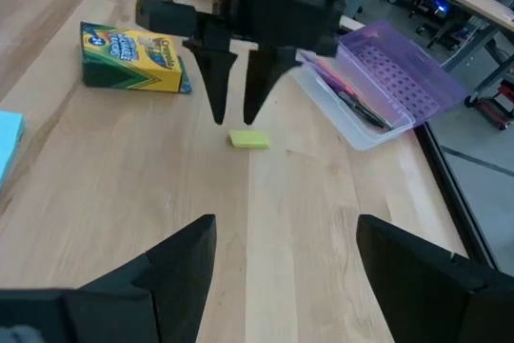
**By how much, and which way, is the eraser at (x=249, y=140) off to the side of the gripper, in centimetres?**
left: 1.9cm

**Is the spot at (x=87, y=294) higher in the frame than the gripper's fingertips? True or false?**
false

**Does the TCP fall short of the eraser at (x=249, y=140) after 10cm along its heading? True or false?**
true

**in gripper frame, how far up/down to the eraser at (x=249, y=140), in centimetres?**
down: 3.4cm

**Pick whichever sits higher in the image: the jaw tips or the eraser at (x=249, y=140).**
the eraser at (x=249, y=140)

